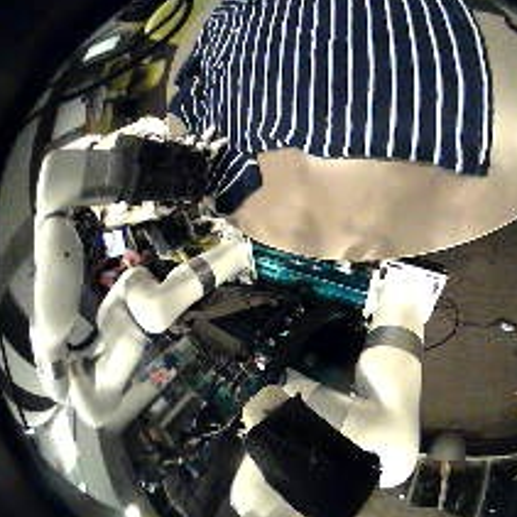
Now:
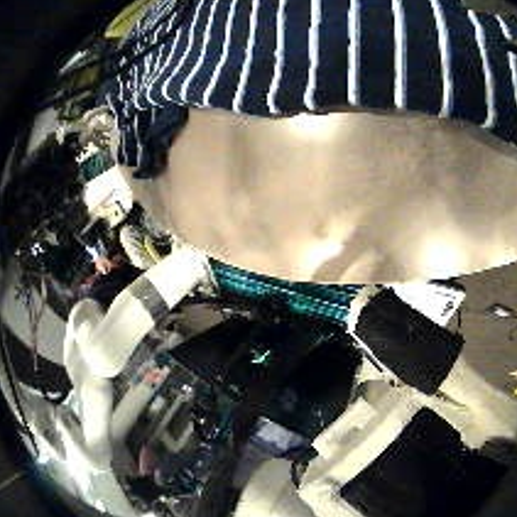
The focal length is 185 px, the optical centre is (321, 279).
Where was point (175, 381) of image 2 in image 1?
[182, 380]
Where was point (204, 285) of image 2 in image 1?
[244, 274]
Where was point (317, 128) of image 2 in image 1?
[350, 166]
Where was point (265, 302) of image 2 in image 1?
[294, 287]
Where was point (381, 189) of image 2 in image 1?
[383, 200]
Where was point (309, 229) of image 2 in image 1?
[341, 223]
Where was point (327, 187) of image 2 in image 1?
[354, 198]
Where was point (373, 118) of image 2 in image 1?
[380, 162]
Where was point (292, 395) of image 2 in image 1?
[313, 358]
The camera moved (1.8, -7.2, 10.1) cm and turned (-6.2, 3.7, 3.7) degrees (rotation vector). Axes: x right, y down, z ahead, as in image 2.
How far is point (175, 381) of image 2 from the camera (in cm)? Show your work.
In image 1: (182, 380)
Lens distortion: too large to triangulate
Depth ~ 320.4 cm
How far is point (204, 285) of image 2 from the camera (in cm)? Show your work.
In image 1: (244, 274)
Lens distortion: too large to triangulate
Depth ~ 41.0 cm
